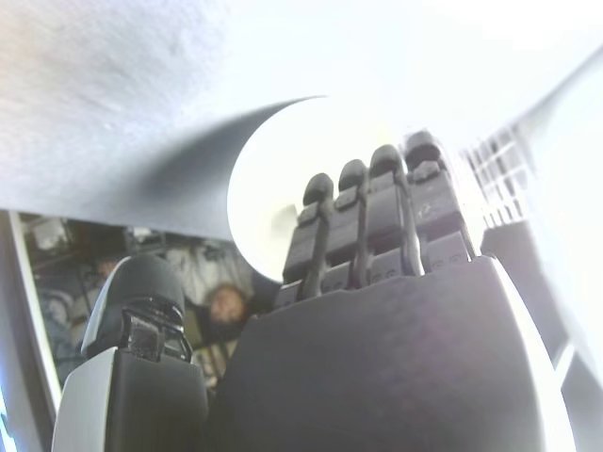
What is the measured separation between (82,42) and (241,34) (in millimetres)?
77

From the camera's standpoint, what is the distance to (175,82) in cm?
18.7

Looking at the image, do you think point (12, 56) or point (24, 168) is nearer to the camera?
point (12, 56)

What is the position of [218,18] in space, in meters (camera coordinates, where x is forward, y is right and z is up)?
(0.156, -0.053, 0.113)

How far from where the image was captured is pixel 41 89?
0.159 meters

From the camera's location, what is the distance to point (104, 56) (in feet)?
0.504

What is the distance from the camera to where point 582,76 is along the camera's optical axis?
38.1 cm

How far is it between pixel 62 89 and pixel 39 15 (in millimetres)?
47

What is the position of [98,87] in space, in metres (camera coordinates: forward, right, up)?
(0.171, -0.125, 0.085)

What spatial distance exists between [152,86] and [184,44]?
3.6 cm

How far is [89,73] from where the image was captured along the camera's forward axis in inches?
6.30

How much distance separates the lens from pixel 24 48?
0.135m

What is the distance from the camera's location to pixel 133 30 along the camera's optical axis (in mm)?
146

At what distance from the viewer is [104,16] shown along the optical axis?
0.442ft

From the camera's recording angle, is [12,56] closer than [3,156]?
Yes

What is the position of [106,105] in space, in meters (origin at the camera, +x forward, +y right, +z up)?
(0.186, -0.131, 0.082)

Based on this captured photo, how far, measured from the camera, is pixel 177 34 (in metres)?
0.157

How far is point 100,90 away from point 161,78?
0.034m

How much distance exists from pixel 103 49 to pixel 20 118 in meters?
0.070

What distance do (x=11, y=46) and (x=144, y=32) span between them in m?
0.056
